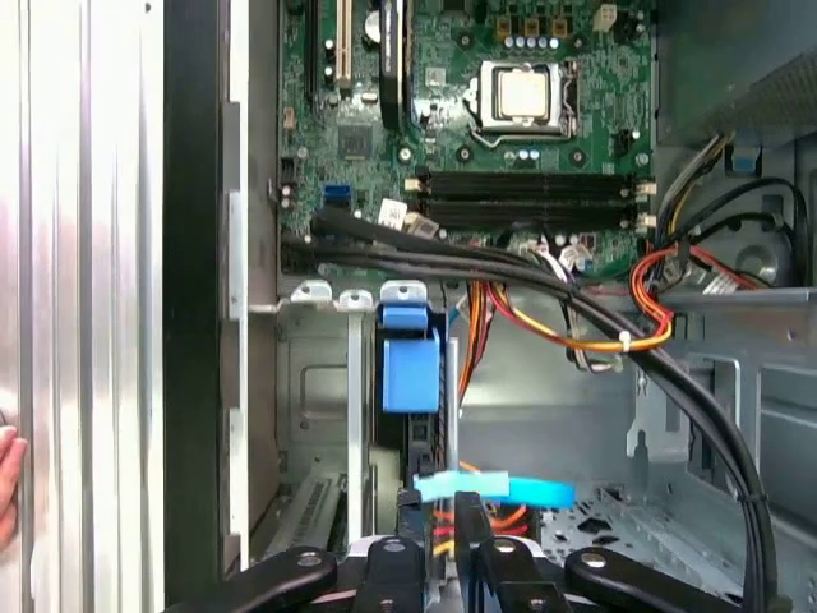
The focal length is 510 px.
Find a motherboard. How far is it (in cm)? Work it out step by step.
Location: (449, 120)
Edge pixels: (281, 137), (651, 137)
Size in pixels = 651 - 281 = 370 px
Real size ≈ 24.5 cm
Distance = focal length × real size / size in pixels = 510 × 24.5 / 370 = 33.8 cm
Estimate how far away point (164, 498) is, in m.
0.169
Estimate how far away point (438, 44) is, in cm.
33.0
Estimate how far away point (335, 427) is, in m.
0.340
